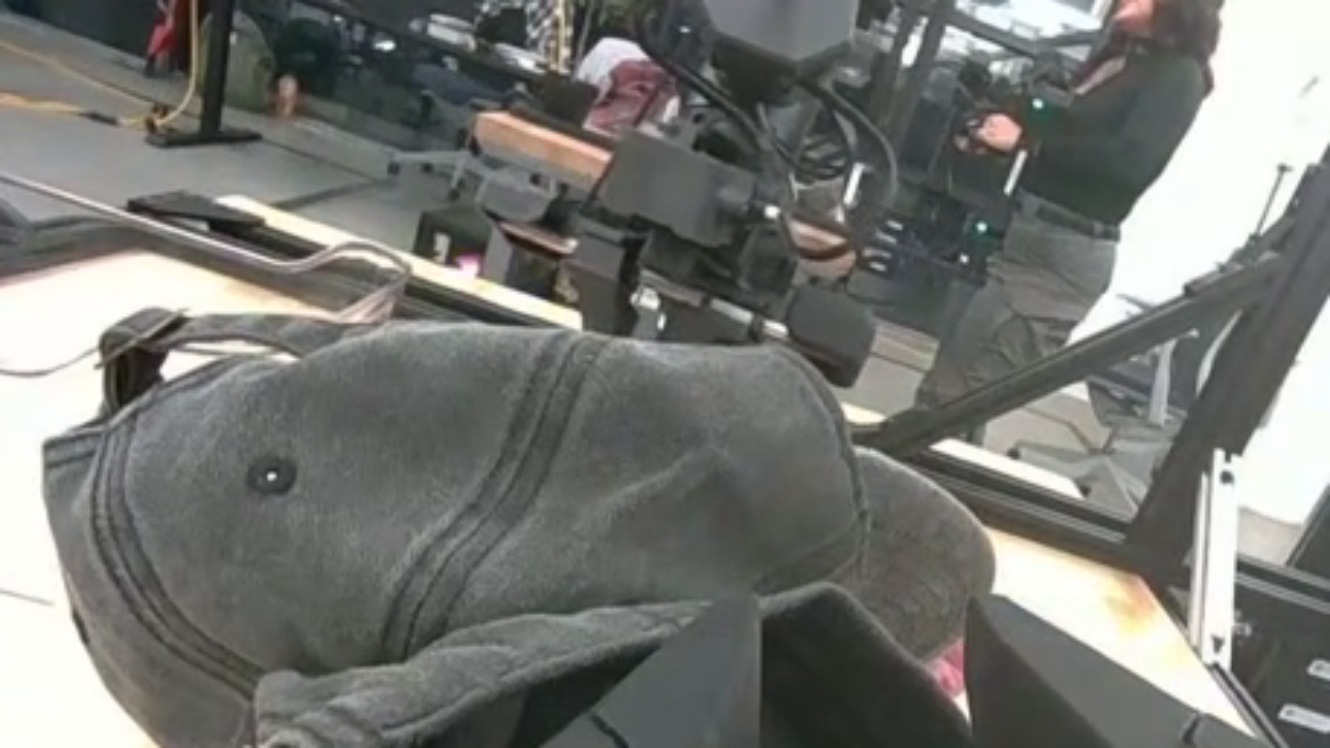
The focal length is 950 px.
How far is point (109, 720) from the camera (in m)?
0.274
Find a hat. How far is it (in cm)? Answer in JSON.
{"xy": [341, 499], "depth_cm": 18.1}
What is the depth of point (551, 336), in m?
0.199
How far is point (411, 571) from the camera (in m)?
0.177
